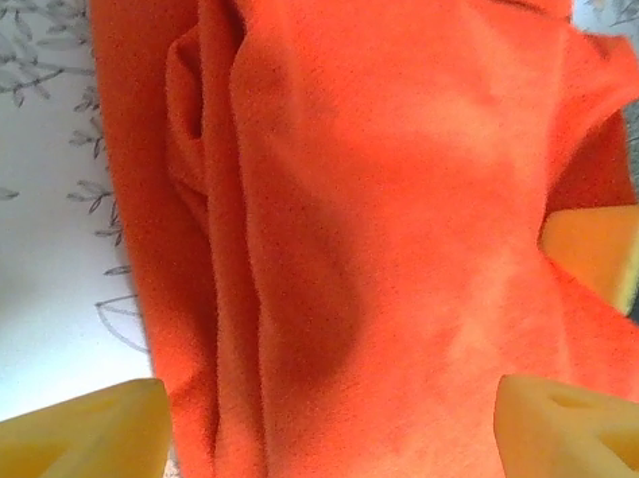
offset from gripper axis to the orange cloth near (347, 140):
right: 4 millimeters; up: 32 millimeters
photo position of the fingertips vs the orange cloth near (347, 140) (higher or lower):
lower
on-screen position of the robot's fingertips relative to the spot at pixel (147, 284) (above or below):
below
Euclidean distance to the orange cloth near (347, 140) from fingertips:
59 millimeters
